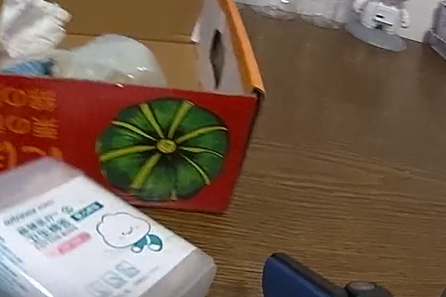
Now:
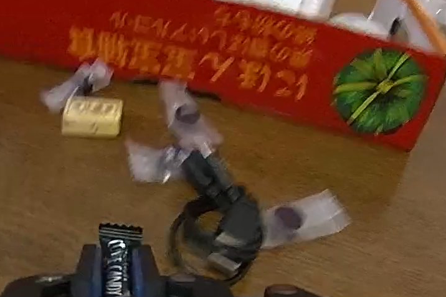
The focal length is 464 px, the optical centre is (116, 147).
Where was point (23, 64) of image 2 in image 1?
out of view
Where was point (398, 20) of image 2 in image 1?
[218, 34]
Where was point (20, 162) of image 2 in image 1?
out of view
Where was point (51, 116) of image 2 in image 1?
out of view
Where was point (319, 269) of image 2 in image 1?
out of view
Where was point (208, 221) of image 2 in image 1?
out of view
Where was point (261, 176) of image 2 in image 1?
hidden
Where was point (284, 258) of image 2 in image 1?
out of view
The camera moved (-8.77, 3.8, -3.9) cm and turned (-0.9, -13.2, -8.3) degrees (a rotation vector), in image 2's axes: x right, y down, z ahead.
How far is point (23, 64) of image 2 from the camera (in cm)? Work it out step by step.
Match in image 1: out of view, so can't triangulate
Estimated depth ≈ 32.3 cm
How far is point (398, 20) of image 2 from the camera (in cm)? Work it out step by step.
Match in image 1: (218, 34)
Lens distortion: too large to triangulate
Estimated depth ≈ 32.8 cm
